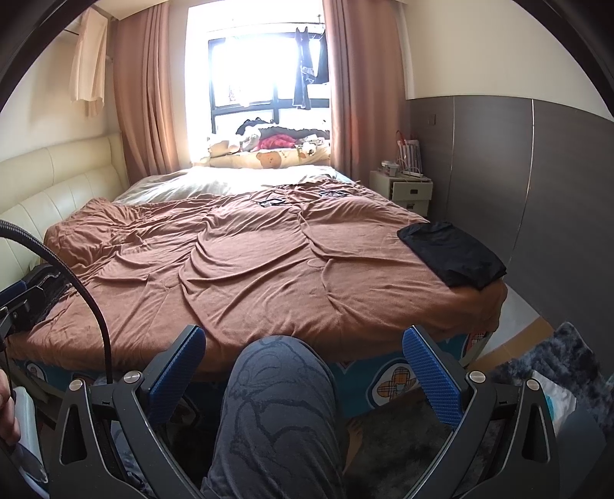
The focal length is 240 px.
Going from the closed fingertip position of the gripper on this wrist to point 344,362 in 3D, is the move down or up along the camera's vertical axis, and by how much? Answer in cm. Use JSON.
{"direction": "down", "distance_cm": 14.7}

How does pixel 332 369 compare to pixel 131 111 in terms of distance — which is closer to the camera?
pixel 332 369

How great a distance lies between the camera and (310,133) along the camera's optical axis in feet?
6.77

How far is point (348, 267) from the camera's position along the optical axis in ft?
1.84

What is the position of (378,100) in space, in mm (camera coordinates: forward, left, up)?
(1629, -600, 1353)

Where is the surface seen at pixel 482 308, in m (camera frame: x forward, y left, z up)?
(0.464, -0.419, -0.107)

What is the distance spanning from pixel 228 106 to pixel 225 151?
0.83 metres

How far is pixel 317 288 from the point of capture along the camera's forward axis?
1.637 feet

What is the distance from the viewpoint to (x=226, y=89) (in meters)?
1.96

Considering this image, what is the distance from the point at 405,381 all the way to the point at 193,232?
81.1 cm

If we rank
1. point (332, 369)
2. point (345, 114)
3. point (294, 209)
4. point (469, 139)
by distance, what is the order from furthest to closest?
point (345, 114), point (469, 139), point (294, 209), point (332, 369)

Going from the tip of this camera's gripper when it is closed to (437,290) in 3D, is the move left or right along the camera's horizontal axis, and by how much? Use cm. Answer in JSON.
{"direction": "right", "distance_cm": 28.0}

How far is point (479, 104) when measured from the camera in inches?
39.34

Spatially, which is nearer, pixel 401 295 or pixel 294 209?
pixel 401 295

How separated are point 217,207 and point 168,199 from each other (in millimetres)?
376

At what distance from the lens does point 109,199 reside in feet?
4.14

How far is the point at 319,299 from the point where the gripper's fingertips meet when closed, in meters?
0.34

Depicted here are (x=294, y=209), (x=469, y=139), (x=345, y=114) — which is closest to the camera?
(x=294, y=209)

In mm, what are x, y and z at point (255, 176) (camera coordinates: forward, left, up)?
(1559, 345, 589)

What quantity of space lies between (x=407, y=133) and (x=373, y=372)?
2.11 metres

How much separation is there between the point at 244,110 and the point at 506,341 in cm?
287.0

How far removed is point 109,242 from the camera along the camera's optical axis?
0.73m

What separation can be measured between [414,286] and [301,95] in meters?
2.31

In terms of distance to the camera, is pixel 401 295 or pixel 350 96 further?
pixel 350 96

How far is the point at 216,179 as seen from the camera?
140.5cm

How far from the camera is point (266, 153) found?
1837 millimetres

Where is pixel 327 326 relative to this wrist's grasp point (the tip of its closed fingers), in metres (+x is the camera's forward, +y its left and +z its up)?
(0.280, -0.036, -0.071)
